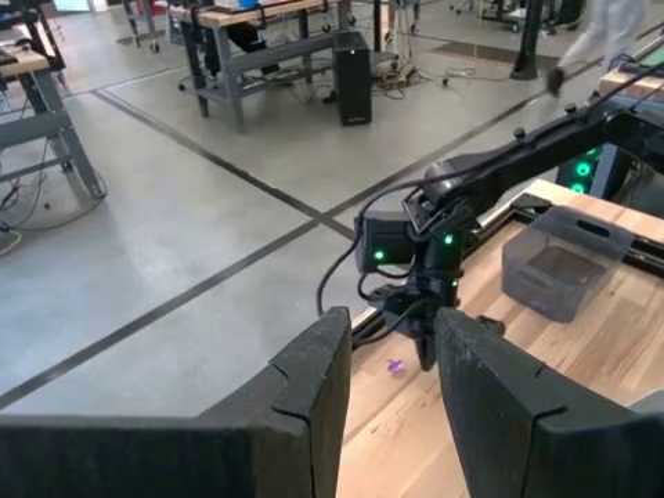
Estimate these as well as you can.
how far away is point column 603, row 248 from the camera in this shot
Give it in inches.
approximately 28.9 inches
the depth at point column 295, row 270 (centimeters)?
approximately 219.4 centimeters
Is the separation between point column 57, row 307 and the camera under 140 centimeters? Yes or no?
no
